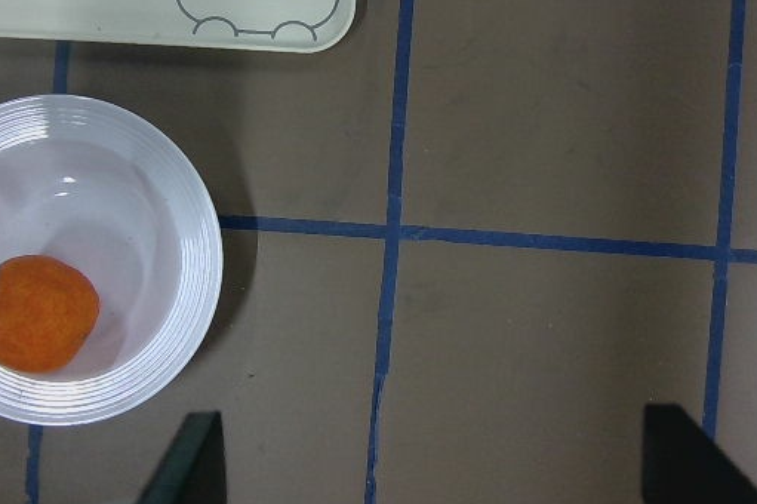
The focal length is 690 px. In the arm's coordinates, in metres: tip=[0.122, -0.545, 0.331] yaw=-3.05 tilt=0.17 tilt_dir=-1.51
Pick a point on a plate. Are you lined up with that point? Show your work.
Plate: at (70, 178)
Going straight down, the gripper lands at: (395, 281)
Gap right in the image ~ -0.227 m
Gap up in the image ~ 0.079 m
Image right, in the arm's axes = (cos(yaw), sin(yaw)) = (cos(-3.05), sin(-3.05)) = (-0.996, -0.091)
Image up, in the arm's axes = (-sin(yaw), cos(yaw)) = (0.091, -0.996)
Move = gap right * image right + gap up * image up = -0.227 * (-0.996, -0.091) + 0.079 * (0.091, -0.996) = (0.233, -0.058) m
Goal = tip + move = (0.122, -0.545) + (0.233, -0.058) = (0.355, -0.603) m
Distance to move = sqrt(0.233**2 + (-0.058)**2) = 0.240 m
Lined up (within 0.02 m)? 0.240 >= 0.02, so no
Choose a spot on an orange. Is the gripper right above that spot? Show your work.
Orange: at (40, 316)
Going straight down, the gripper lands at: (395, 281)
Gap right in the image ~ -0.224 m
Gap up in the image ~ -0.010 m
Image right, in the arm's axes = (cos(yaw), sin(yaw)) = (cos(-3.05), sin(-3.05)) = (-0.996, -0.091)
Image up, in the arm's axes = (-sin(yaw), cos(yaw)) = (0.091, -0.996)
Move = gap right * image right + gap up * image up = -0.224 * (-0.996, -0.091) + (-0.010) * (0.091, -0.996) = (0.222, 0.030) m
Goal = tip + move = (0.122, -0.545) + (0.222, 0.030) = (0.344, -0.515) m
Distance to move = sqrt(0.222**2 + 0.030**2) = 0.224 m
Lined up (within 0.02 m)? 0.224 >= 0.02, so no
